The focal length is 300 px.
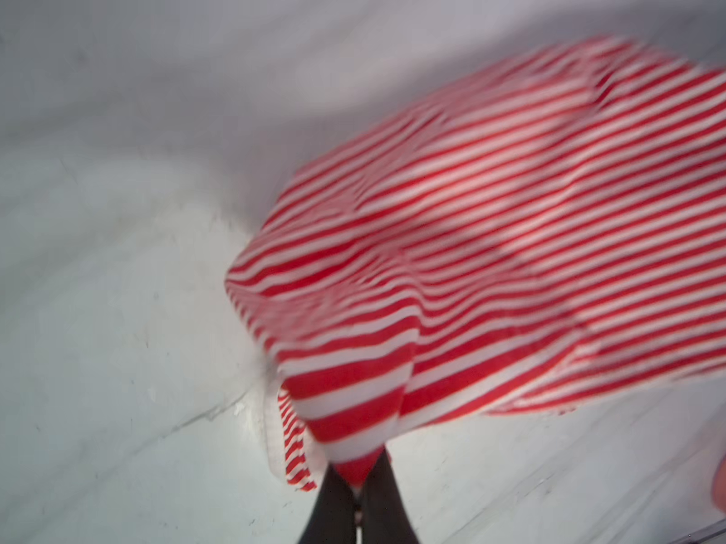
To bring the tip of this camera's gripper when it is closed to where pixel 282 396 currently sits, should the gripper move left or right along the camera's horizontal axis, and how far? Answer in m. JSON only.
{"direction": "left", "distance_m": 0.059}

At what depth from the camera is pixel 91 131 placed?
0.571ft

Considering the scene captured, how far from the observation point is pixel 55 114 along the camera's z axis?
16.9 cm

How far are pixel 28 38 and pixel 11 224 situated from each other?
0.310ft

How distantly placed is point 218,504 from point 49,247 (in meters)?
0.196

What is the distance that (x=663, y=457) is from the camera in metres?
0.368

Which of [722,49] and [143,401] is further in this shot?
[722,49]

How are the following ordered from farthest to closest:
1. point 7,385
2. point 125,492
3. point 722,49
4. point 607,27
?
point 722,49, point 607,27, point 125,492, point 7,385

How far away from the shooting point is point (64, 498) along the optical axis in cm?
19.8

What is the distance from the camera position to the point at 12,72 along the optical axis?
0.529 ft

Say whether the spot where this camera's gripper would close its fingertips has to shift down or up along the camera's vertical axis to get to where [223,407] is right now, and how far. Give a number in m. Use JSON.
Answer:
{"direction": "down", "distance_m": 0.040}

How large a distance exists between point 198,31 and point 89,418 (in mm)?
235

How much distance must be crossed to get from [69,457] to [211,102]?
230 millimetres

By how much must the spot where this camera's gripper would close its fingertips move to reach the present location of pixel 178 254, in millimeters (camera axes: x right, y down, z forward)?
(-117, -60, 101)

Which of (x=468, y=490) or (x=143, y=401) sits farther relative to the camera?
(x=468, y=490)

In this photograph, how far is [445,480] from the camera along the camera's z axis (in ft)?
0.923

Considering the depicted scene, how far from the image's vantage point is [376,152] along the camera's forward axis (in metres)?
0.216

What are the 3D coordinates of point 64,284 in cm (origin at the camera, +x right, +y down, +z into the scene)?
(-17.8, 0.7, 18.1)

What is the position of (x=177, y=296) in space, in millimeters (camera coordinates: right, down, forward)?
(-121, 15, 199)

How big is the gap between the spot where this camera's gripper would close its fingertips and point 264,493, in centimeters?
19.2

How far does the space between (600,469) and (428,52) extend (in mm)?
427

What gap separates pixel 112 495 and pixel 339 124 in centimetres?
28.0

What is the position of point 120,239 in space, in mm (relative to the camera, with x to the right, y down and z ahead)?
(-148, -19, 186)

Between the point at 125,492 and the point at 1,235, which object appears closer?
the point at 1,235

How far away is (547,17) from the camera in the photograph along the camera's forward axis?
0.239m

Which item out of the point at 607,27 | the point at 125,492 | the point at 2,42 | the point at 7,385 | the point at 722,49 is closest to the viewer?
the point at 2,42

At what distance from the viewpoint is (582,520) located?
0.343 m
